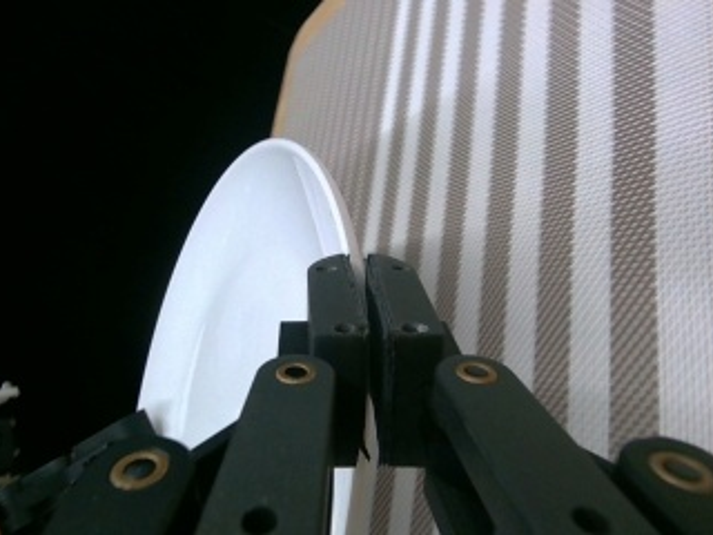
what is distance of the surface at [246, 119] to the camera Answer: 103.9 cm
Find the plate. Give the pixel, then the depth in centimeters. Answer: [237, 290], 21.8 cm
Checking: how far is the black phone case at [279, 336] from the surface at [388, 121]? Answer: The camera can't see the black phone case from here.
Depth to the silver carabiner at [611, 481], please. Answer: I don't see a silver carabiner.
Give the 3D distance separating the placemat at [538, 224] and the surface at [607, 232]. Answer: 2.4 cm
